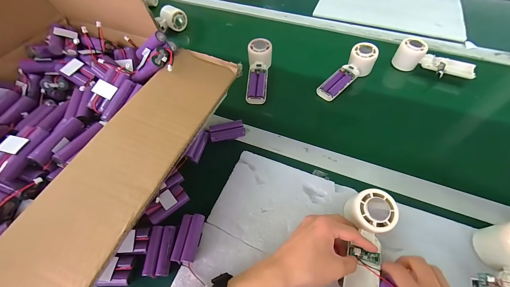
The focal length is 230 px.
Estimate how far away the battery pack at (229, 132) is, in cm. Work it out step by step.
Edge pixels: (209, 135), (244, 128)
Actual size ≈ 7.0 cm
Apparent size = √((244 - 209)² + (135 - 128)²) = 36 px
Depth = focal length × actual size / apparent size = 230 × 7.0 / 36 = 44.7 cm
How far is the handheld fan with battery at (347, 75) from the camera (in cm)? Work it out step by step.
Edge pixels: (374, 44), (325, 100)
Actual size ≈ 16.9 cm
Apparent size = √((374 - 325)² + (100 - 44)²) = 74 px
Depth = focal length × actual size / apparent size = 230 × 16.9 / 74 = 52.5 cm
